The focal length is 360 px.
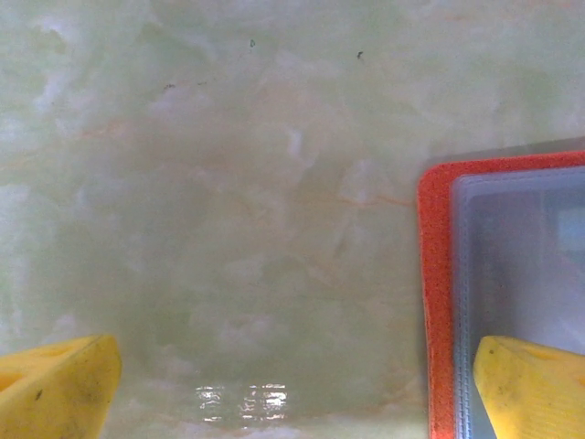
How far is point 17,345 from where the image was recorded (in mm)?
100

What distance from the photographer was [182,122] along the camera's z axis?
9.6 centimetres

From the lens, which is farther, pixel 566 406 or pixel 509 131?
pixel 509 131

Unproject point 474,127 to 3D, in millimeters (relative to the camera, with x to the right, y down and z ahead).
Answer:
(49, -25, 96)

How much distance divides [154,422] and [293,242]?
0.214 ft

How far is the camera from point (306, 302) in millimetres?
99

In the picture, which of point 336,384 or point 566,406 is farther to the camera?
point 336,384

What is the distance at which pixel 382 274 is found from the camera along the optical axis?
0.099 metres

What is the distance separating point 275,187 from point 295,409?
0.207 feet

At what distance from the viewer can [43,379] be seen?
0.066 m

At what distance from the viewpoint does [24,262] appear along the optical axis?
98 millimetres

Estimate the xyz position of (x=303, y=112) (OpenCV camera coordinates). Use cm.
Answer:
(0.3, -2.9, 9.6)

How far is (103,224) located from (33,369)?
1.58 inches

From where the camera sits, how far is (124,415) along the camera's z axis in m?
0.101

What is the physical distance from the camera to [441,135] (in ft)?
0.316

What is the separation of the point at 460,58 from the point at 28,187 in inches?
4.78

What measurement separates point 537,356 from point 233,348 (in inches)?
2.87

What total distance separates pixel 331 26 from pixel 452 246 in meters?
0.067

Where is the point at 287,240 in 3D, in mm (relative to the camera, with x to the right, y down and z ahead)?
(-1, 6, 98)

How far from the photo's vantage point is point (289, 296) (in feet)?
0.325
